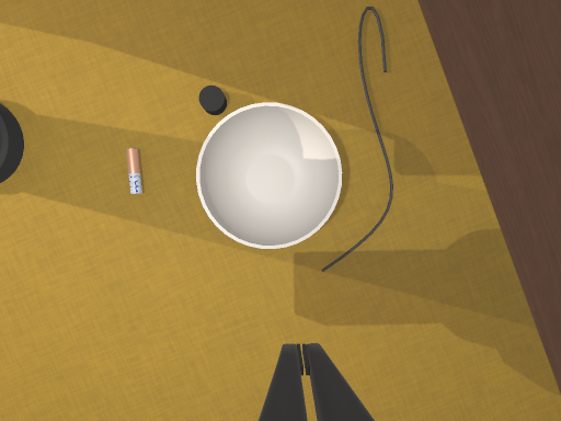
What's the depth of the point at (135, 288) in this frame?
[a] 181 mm
[b] 297 mm
[b] 297 mm
how far is the cap at (213, 100) from the battery at (134, 171) in real life
[a] 103 mm
[b] 64 mm
[c] 167 mm
[d] 39 mm
[a] 103 mm
What's the range from the camera to the bowl at (268, 175)?
[a] 439 mm
[b] 290 mm
[b] 290 mm
does the cap at (213, 100) exceed 460 mm in distance from the camera
[a] No
[b] Yes
[a] No
Please report the distance between the lens and the battery at (134, 171).
[a] 281 mm
[b] 180 mm
[a] 281 mm
I'm checking: the point at (409, 337) further than 500 mm from the camera?
[a] Yes
[b] No
[b] No
hey which is further back, the point at (9, 246) or the point at (207, 144)
[a] the point at (9, 246)
[b] the point at (207, 144)
[a] the point at (9, 246)
Tell me if the point at (534, 8) is beyond 500 mm from the camera.
[a] No
[b] Yes
[b] Yes
